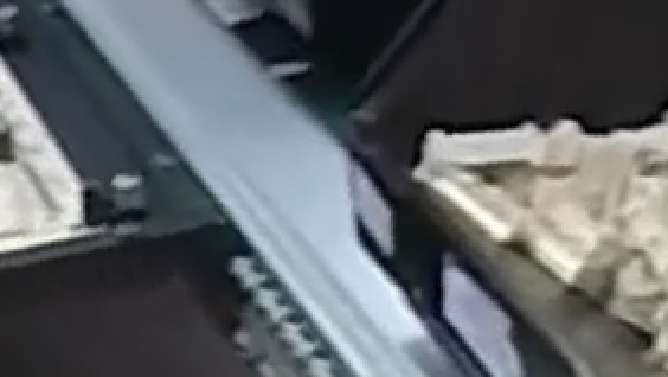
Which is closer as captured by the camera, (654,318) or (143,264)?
(654,318)

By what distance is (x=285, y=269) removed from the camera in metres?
0.488

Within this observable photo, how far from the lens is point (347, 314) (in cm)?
46.3

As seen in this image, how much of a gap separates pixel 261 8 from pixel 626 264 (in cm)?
26.8

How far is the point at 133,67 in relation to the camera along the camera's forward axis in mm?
608

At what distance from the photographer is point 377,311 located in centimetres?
45.6

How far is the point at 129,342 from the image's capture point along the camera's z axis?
2.007ft

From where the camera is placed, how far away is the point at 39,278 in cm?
60.5

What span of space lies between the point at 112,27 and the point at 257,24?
57 mm

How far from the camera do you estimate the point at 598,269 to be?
40.2 centimetres

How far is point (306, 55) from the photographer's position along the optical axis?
0.595m

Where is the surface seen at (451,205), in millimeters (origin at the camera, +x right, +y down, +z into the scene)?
(28, 4, 408)

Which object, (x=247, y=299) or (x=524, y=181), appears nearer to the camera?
(x=524, y=181)

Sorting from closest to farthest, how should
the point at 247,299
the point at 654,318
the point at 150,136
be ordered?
1. the point at 654,318
2. the point at 247,299
3. the point at 150,136

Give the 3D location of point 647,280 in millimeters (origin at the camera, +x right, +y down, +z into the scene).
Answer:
(73, 22, 404)

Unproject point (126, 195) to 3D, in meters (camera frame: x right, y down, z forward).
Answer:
(-0.063, 0.002, 0.514)

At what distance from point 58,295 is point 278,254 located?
14.4 cm

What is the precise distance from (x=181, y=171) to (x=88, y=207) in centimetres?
3.4

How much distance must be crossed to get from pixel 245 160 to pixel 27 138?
0.083 m

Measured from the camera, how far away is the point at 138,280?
58.6 centimetres

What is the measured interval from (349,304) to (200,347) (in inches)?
5.82

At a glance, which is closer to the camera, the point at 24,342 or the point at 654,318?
the point at 654,318

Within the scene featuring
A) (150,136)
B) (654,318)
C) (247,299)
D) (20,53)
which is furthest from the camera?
(20,53)
